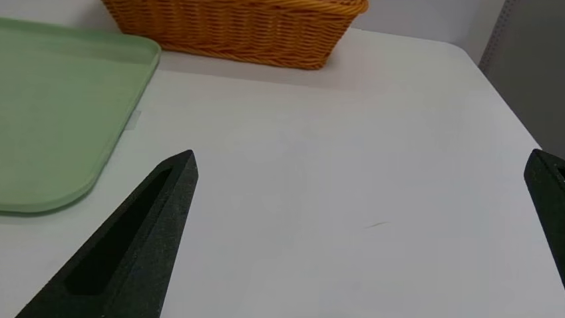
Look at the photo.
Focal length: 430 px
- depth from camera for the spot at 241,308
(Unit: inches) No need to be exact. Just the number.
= 10
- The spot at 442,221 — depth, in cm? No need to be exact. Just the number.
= 32
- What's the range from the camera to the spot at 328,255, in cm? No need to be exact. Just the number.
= 28
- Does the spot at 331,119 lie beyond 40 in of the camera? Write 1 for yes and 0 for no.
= 0
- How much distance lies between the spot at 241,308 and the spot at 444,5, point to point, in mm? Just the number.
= 553
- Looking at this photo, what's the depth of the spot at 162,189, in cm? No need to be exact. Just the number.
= 10
